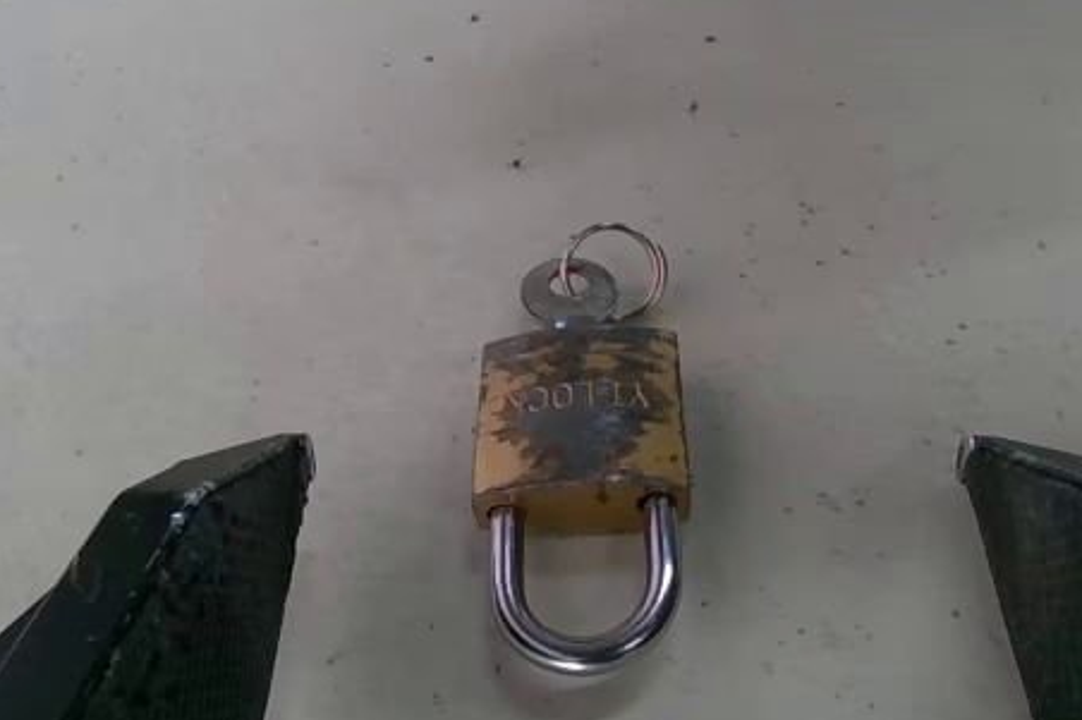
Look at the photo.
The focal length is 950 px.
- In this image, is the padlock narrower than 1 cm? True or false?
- False
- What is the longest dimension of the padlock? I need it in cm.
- I'd put the padlock at 3.8 cm.
